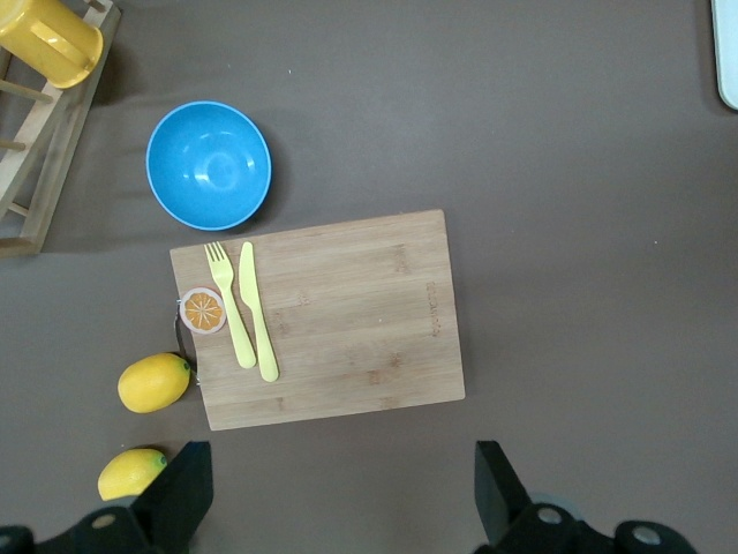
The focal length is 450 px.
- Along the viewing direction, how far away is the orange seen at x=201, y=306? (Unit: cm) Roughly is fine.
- 54 centimetres
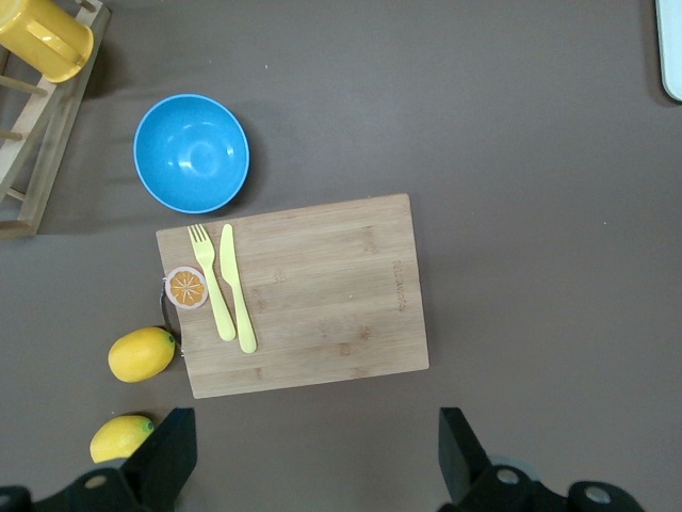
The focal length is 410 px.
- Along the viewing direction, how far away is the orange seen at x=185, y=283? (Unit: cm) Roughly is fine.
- 54 centimetres
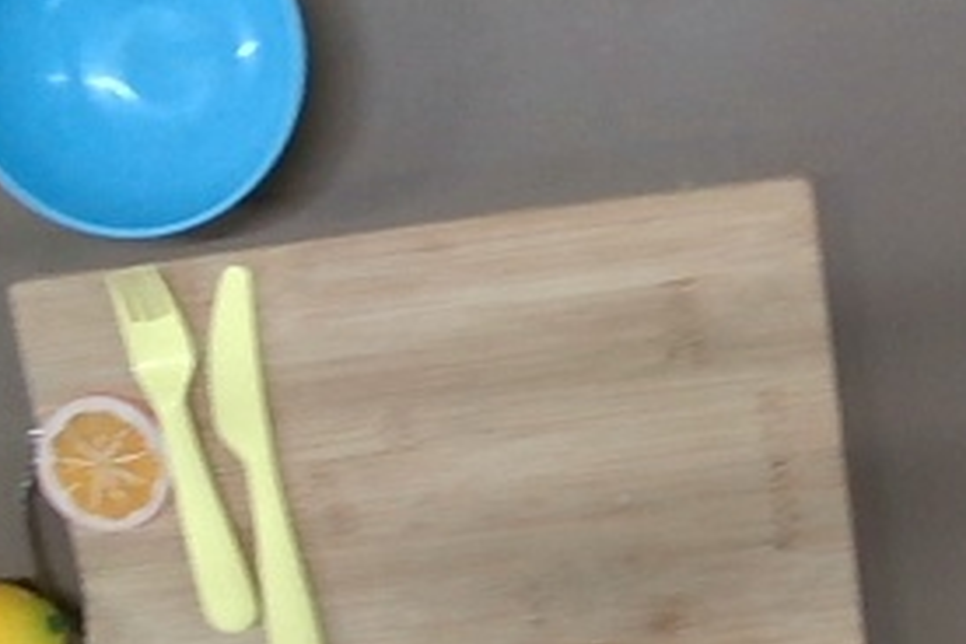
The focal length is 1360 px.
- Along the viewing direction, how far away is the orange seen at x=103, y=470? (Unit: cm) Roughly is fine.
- 56 centimetres
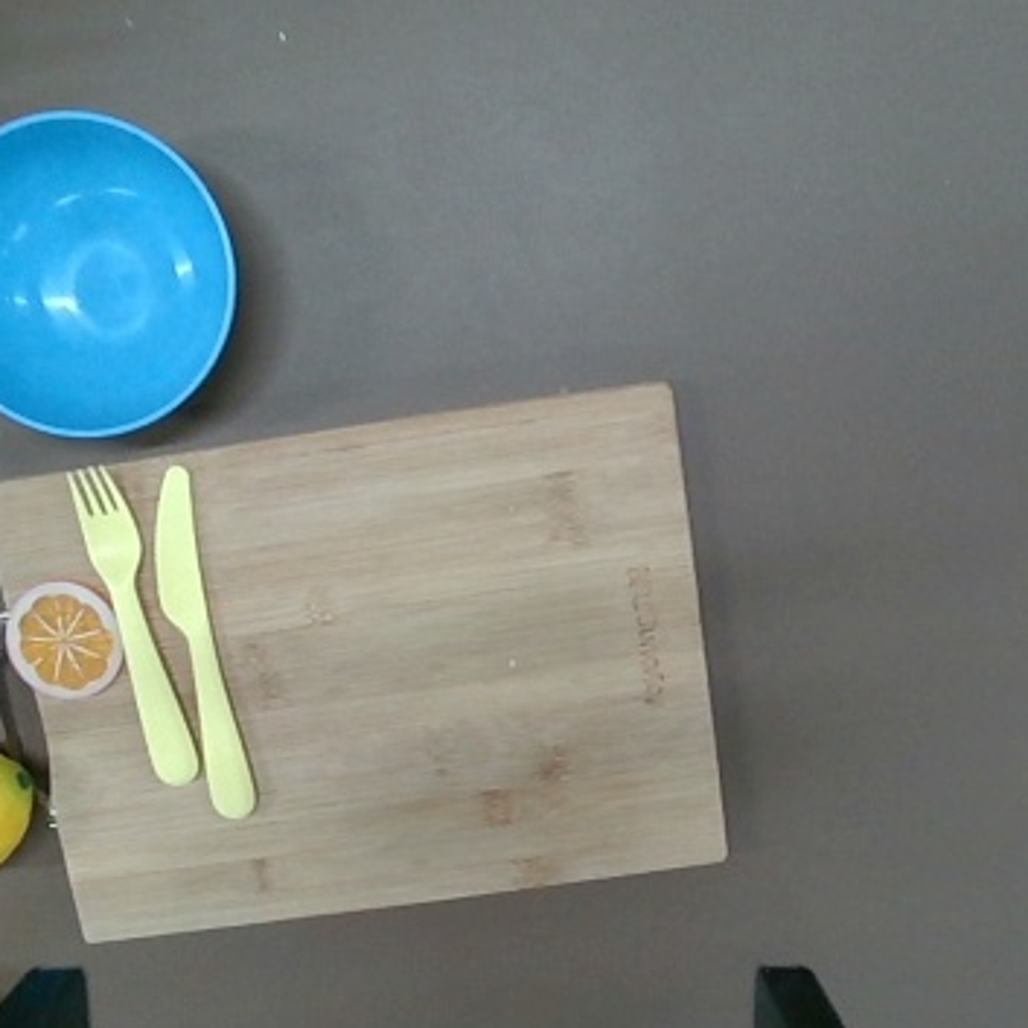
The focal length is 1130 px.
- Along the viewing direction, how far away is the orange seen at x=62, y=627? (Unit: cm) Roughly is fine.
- 54 centimetres
